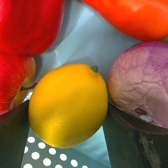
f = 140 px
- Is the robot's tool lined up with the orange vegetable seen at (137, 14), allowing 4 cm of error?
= no
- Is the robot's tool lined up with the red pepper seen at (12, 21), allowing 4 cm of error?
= no
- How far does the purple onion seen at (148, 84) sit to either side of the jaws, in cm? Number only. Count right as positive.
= +5.2
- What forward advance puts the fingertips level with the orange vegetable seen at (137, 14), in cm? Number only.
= 1.1
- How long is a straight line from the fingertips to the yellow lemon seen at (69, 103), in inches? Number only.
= 2.0
